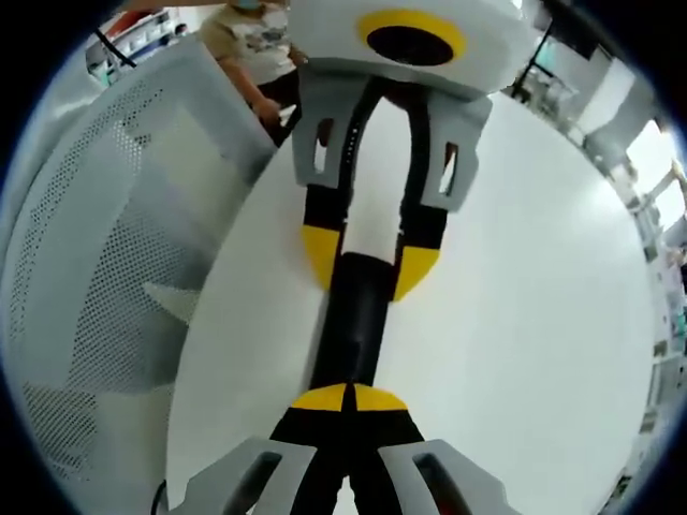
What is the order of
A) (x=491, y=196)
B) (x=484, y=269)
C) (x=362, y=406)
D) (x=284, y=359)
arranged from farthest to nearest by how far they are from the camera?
(x=491, y=196), (x=484, y=269), (x=284, y=359), (x=362, y=406)

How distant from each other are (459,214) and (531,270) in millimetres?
98

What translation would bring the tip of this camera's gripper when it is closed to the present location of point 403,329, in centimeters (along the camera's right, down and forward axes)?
(2.8, -1.7, 2.3)

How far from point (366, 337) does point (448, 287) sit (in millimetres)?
77

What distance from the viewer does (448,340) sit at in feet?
0.491

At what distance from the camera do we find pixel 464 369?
14.3cm

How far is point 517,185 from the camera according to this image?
20.7cm

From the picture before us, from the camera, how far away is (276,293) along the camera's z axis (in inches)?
6.04

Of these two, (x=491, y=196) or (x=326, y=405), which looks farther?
(x=491, y=196)

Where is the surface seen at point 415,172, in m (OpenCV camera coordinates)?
(0.035, -0.051, 0.102)

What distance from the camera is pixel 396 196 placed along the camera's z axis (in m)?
0.184

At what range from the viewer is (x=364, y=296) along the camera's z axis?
14.2 cm

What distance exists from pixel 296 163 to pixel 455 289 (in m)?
0.142

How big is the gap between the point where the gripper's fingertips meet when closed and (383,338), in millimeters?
28

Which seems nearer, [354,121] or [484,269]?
[354,121]

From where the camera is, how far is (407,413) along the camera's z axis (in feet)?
0.239

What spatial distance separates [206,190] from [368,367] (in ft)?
0.655

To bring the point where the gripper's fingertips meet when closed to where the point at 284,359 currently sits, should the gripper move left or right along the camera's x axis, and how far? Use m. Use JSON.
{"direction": "left", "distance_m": 0.052}

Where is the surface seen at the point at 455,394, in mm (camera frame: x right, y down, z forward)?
(81, 89, 138)

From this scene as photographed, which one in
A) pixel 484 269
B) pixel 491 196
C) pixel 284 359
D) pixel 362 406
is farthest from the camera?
pixel 491 196

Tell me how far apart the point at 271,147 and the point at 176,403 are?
25.8 centimetres

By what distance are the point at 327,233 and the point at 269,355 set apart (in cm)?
9.0

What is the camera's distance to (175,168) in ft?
0.442

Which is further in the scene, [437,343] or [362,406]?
[437,343]

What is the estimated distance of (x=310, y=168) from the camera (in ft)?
0.344

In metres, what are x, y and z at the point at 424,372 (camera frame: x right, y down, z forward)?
(0.055, 0.069, 0.142)

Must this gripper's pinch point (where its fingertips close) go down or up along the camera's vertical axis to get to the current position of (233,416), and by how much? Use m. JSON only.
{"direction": "down", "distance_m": 0.047}
